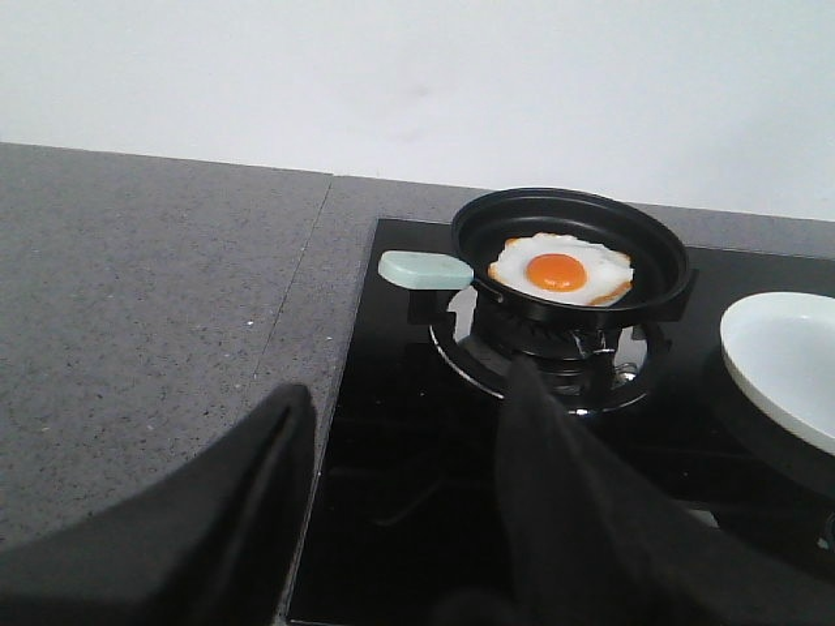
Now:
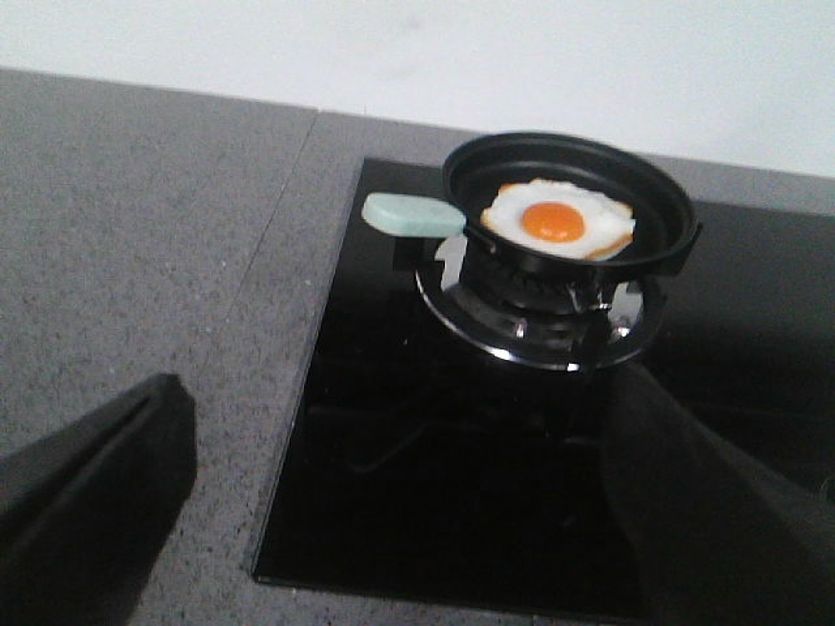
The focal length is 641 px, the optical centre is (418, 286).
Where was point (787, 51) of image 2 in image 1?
[774, 103]
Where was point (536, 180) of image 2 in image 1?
[539, 234]
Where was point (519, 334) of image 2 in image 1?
hidden
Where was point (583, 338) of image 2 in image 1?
[591, 383]
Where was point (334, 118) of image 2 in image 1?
[348, 181]
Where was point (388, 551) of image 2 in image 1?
[412, 592]
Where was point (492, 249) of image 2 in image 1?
[500, 300]
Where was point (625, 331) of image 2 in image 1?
[632, 376]
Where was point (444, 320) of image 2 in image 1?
[457, 370]
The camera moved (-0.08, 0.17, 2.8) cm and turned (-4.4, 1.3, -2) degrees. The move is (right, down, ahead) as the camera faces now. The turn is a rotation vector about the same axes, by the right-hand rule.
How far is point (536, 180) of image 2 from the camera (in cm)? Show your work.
Match in image 1: (539, 234)
Lens distortion: small
Corrected for the turn = (539, 234) rotated by (4.4, -1.3, 2) degrees = (528, 188)
Disparity in x = 528 − 536 = -8 px, too small to triangulate
Depth ≈ 45.0 cm
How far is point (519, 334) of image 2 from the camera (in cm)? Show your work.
Match in image 1: hidden, so can't triangulate
Depth ≈ 41.5 cm
